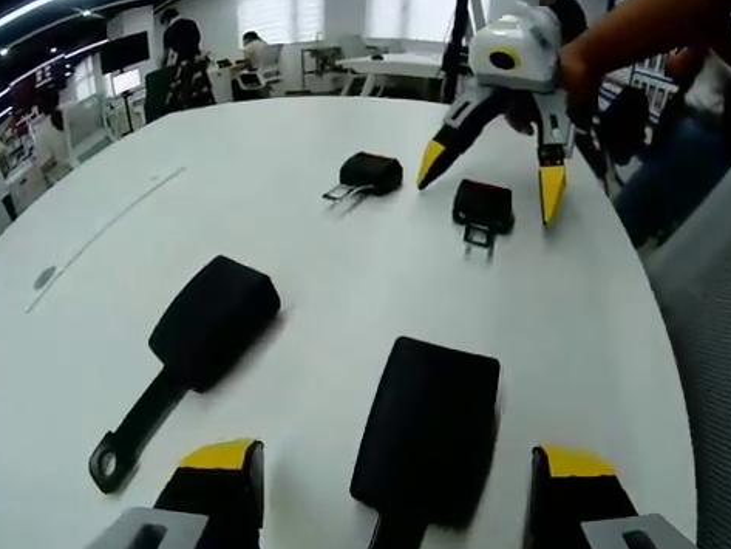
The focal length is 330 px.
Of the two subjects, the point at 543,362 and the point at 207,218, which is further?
the point at 207,218

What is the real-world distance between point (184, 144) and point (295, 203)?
397 millimetres

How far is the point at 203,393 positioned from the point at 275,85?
446.8 centimetres

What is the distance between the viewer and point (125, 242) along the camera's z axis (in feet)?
0.904

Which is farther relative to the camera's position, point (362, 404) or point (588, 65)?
point (588, 65)

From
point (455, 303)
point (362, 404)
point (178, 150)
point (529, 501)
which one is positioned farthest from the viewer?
point (178, 150)

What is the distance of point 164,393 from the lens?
5.82 inches

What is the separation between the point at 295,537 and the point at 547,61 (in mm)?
354

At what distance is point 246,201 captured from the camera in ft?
1.010

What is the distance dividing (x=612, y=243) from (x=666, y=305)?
0.081 meters

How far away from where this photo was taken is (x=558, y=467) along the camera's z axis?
7.9 cm

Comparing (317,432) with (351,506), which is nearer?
(351,506)

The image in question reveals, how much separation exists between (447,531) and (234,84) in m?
4.105

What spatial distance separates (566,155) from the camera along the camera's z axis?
0.739 feet

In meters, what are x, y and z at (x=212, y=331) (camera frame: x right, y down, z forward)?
(-0.079, 0.028, 0.154)

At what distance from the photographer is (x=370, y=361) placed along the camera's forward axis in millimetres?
168

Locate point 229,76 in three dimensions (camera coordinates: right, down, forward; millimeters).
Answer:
(-1574, -2228, 2982)

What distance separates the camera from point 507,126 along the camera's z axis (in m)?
0.518

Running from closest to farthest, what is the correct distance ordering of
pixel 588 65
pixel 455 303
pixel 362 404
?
pixel 362 404 → pixel 455 303 → pixel 588 65

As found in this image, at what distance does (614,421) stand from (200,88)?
122.66 inches

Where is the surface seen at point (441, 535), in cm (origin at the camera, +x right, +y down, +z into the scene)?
(2.8, 10.5, 9.9)

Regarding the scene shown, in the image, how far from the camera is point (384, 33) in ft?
9.872

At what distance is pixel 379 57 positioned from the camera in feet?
5.457
